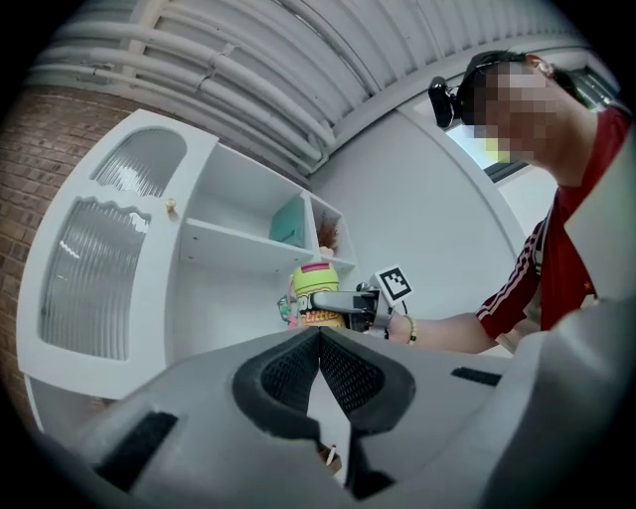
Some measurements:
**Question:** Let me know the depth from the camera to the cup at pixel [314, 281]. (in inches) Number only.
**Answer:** 9.4

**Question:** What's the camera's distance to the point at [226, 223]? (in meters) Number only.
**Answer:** 0.545

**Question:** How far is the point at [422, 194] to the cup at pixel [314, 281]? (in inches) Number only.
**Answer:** 34.6

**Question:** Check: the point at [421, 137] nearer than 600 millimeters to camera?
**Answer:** No.

